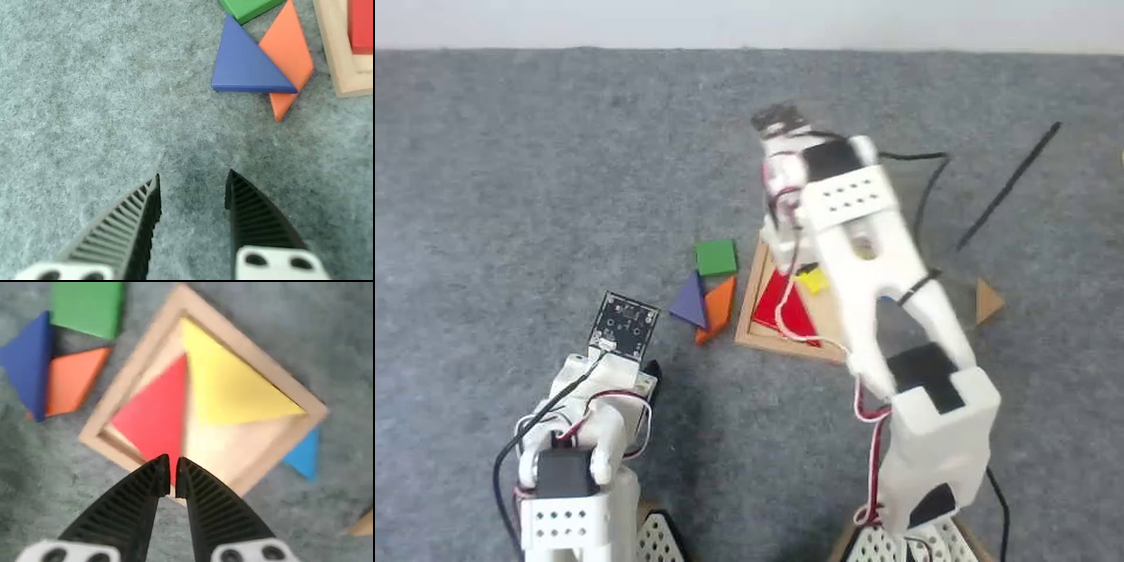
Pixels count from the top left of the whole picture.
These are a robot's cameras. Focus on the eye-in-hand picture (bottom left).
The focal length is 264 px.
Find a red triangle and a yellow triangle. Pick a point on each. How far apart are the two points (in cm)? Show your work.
Red triangle: pixel (153, 414), depth ≈ 18.2 cm
Yellow triangle: pixel (226, 384), depth ≈ 16.9 cm
Gap across the image ≈ 5.2 cm
Depth gap = 18.2 − 16.9 = 1.3 cm
Distance = √(gap across the image² + depth gap²) = √(5.2² + 1.3²) = 5.4 cm
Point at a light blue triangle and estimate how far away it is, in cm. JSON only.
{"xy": [305, 451], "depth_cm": 18.9}
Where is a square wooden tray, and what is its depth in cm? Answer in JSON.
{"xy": [133, 381], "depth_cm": 17.1}
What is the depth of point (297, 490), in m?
0.210
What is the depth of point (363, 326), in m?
0.163
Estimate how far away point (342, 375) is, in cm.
17.5
